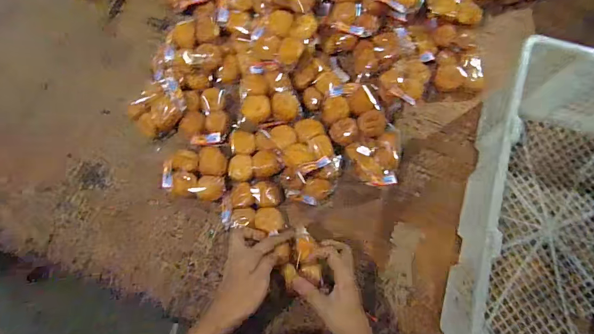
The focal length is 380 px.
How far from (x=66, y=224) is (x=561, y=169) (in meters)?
0.894

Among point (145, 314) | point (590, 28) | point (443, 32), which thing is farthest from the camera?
point (590, 28)

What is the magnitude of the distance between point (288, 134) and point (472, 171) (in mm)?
337

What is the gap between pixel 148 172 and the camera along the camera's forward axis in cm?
67.1

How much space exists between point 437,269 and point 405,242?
0.225 feet

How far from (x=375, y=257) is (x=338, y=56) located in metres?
0.375

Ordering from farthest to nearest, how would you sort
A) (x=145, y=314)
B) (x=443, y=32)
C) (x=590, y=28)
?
(x=590, y=28) → (x=443, y=32) → (x=145, y=314)

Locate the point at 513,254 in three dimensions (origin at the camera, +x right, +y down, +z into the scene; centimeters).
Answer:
(37.7, 15.2, 65.5)

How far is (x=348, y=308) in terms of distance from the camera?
0.534 meters

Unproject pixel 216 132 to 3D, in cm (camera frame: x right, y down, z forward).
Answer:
(-14.3, -6.2, 66.6)

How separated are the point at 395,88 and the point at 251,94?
0.822 feet

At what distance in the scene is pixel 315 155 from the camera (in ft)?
2.056

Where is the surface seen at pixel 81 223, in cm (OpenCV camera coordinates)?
(-37.7, 9.8, 65.7)

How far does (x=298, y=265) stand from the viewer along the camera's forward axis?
559 millimetres

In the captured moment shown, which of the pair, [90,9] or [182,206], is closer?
[182,206]

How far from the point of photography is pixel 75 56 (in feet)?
2.626

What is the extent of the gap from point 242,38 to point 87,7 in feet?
1.126

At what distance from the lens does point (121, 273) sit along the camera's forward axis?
0.640 metres

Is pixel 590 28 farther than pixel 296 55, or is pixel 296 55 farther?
pixel 590 28

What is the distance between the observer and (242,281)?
52.2cm

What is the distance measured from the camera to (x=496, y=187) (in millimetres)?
509

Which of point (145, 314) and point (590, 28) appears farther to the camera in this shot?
point (590, 28)

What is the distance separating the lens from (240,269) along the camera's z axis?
530 mm
